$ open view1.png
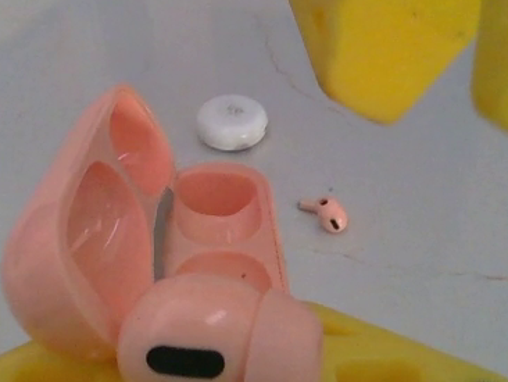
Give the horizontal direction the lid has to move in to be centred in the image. right
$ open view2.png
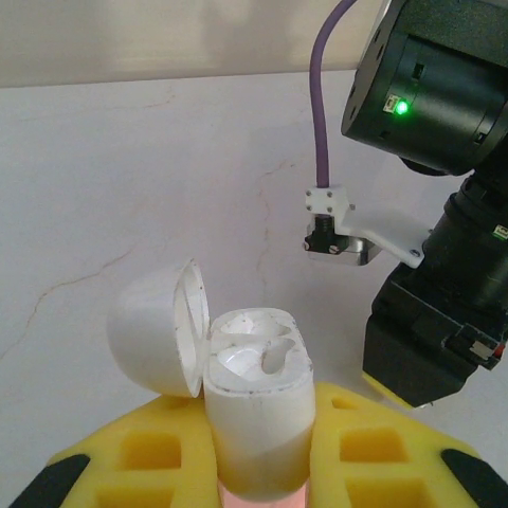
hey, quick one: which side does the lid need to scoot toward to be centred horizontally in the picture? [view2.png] right
